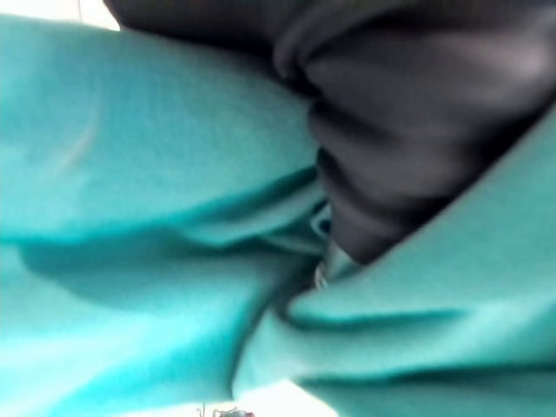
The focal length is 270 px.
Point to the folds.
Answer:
[157, 174]

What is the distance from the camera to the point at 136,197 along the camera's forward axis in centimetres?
8.4

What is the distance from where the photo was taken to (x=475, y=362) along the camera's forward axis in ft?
0.20

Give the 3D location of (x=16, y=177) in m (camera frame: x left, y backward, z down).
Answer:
(0.078, -0.079, -0.013)

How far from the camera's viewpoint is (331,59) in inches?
1.96

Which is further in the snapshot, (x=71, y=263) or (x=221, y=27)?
(x=71, y=263)

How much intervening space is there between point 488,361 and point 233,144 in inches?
3.20

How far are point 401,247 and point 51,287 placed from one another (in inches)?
4.27

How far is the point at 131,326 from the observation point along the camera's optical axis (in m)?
0.09

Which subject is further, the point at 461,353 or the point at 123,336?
the point at 123,336

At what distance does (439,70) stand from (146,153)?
76mm

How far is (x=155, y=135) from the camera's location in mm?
76

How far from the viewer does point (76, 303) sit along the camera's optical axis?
0.09m

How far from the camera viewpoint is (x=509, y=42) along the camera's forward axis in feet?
0.17

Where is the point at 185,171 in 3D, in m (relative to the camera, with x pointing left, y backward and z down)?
(0.029, -0.079, -0.015)

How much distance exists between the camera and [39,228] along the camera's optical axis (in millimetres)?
87
